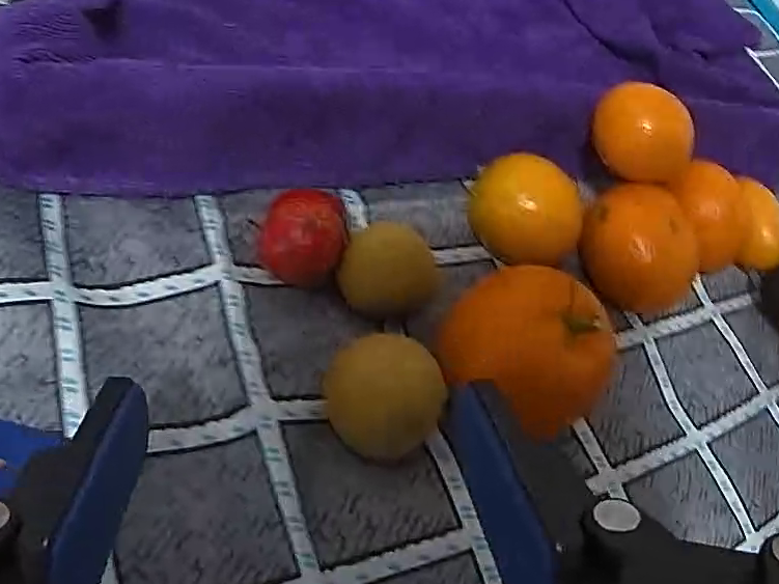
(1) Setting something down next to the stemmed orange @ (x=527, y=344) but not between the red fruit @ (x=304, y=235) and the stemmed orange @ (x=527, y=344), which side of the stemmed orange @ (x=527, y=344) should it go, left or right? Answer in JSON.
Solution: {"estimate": "right"}
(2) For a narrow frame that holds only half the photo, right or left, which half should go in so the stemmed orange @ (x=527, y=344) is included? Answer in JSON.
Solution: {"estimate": "right"}
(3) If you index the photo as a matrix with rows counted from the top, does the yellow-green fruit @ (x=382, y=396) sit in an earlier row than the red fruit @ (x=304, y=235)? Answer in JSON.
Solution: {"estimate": "no"}
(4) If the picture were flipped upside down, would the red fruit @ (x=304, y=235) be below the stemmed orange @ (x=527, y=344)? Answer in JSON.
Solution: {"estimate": "yes"}
